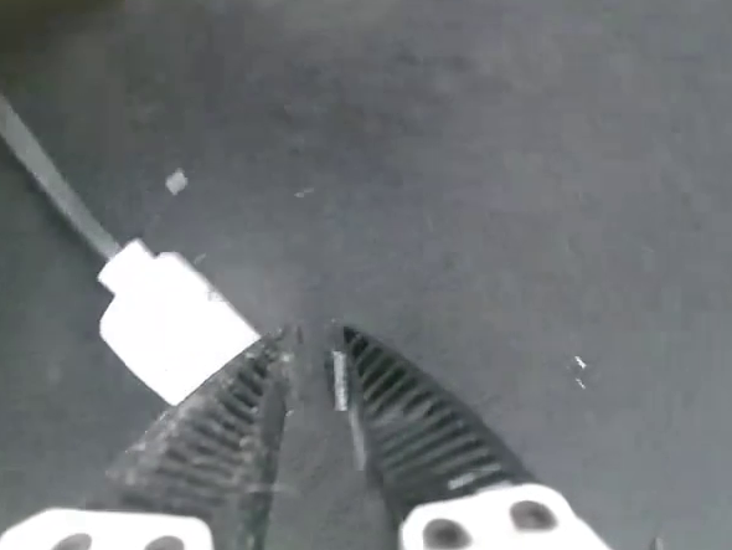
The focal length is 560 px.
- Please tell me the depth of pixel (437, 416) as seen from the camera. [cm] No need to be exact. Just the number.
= 10
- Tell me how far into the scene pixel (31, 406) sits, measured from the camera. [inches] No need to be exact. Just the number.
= 6
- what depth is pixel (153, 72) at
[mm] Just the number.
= 132
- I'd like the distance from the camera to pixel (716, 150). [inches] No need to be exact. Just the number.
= 7
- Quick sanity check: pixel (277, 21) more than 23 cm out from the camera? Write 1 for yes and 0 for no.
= 0
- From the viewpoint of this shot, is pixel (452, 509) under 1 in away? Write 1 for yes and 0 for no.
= 0
